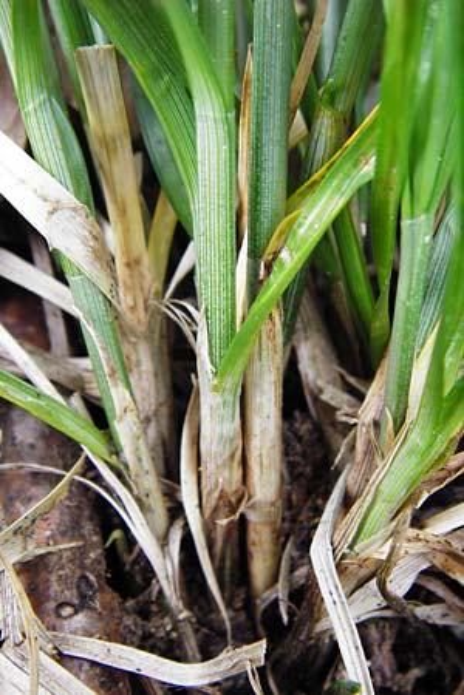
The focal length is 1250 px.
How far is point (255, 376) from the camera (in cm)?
13.8
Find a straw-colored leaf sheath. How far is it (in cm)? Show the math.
Pixel: (127, 244)
Edges: (96, 47), (164, 470)
Size in the image = sqrt((164 - 96)^2 + (470 - 47)^2) = 428 px
Real size: about 5.0 cm
Depth = focal length * real size / size in the image = 1250 * 5.0 / 428 = 14.6 cm
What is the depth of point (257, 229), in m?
0.132
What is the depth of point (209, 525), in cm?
15.1
